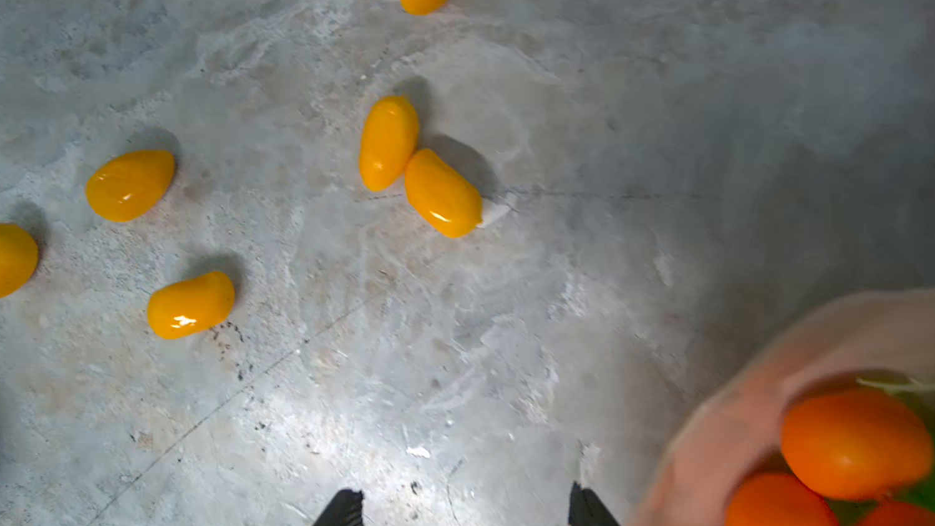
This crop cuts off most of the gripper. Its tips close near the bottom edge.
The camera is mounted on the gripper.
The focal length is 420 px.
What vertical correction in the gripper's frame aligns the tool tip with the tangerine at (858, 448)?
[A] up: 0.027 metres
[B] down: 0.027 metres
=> B
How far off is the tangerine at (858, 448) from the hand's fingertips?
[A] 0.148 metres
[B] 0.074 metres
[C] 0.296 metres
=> A
